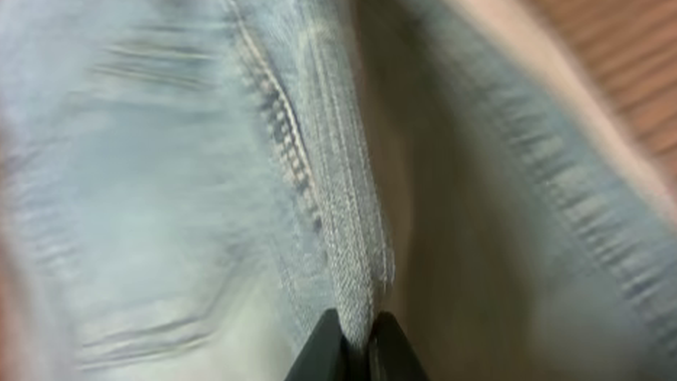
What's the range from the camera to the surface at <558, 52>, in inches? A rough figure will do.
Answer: The camera sees the surface at <558, 52> at a depth of 8in.
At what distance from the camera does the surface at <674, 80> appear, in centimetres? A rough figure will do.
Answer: In camera coordinates, the surface at <674, 80> has a depth of 18cm.
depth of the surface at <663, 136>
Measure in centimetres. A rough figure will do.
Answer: In this image, the depth of the surface at <663, 136> is roughly 18cm.
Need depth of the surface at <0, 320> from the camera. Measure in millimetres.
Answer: The estimated depth of the surface at <0, 320> from the camera is 351mm.
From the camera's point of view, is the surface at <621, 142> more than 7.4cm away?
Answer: Yep.
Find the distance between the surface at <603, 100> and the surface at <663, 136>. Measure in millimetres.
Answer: A straight line from the surface at <603, 100> to the surface at <663, 136> would be 26mm long.
